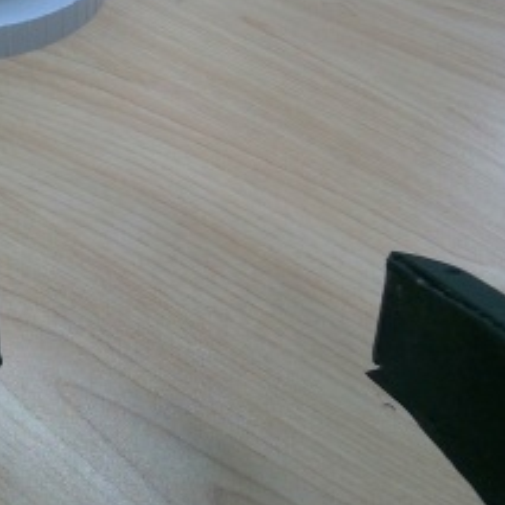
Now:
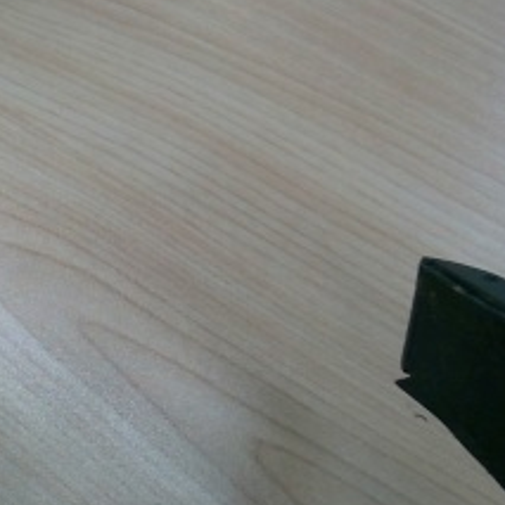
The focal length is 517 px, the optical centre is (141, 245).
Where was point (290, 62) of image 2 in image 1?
[246, 138]
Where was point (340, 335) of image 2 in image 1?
[292, 388]
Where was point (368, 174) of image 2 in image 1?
[317, 239]
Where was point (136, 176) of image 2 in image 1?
[108, 246]
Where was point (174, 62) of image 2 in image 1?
[142, 140]
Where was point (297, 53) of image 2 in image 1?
[253, 129]
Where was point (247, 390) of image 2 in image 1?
[209, 441]
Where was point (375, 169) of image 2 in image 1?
[323, 234]
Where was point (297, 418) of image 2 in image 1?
[254, 466]
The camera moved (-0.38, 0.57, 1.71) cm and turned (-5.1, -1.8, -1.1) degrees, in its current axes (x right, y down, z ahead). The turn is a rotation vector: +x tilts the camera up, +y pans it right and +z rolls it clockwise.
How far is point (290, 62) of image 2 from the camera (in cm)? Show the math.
In image 1: (246, 138)
Lens distortion: small
Without the rotation = (246, 138) rotated by (5.1, 1.8, 1.1) degrees = (268, 90)
Parallax in y = 90 − 62 = 28 px
Pixels from centre = 90 − 245 = -155 px
Depth = (focal length × move down − pixels from centre × move ahead) ÷ parallax = (517 × 0.57 − (-155) × 1.71) ÷ 28 = (294.69 − (-265.05)) ÷ 28 = 559.74 ÷ 28 = 20.0 cm
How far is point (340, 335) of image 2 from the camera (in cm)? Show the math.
In image 1: (292, 388)
Lens distortion: small
Without the rotation = (292, 388) rotated by (5.1, 1.8, 1.1) degrees = (304, 344)
Parallax in x = 304 − 340 = -36 px
Pixels from centre = 304 − 141 = 163 px
Depth = (focal length × move right − pixels from centre × move ahead) ÷ parallax = (517 × (-0.38) − 163 × 1.71) ÷ (-36) = (-196.46 − 278.73) ÷ (-36) = -475.19 ÷ (-36) = 13.2 cm
